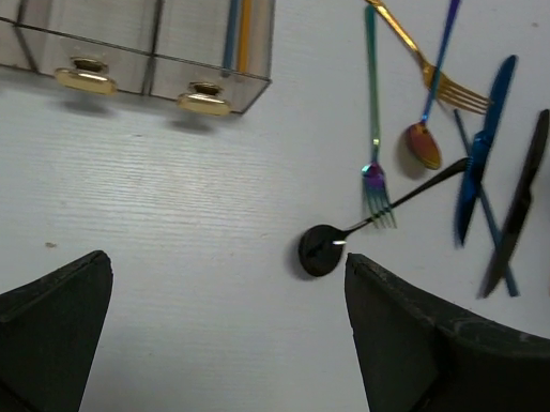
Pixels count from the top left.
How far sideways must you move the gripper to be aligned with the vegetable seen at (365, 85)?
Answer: No vegetable in this image
